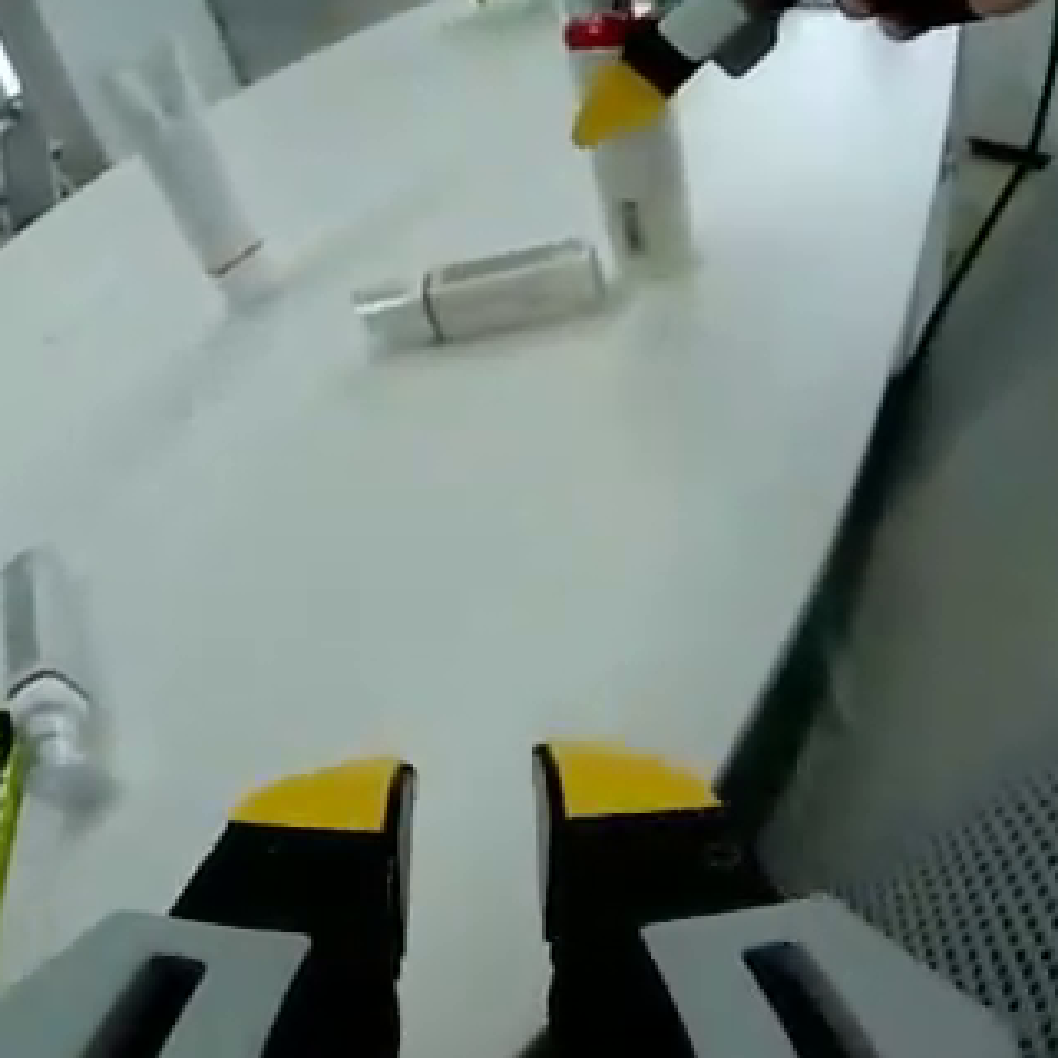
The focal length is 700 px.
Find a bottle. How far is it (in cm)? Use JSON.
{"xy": [543, 282], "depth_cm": 31.2}
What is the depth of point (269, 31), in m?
3.04
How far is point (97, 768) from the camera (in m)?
0.21
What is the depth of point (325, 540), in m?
0.26
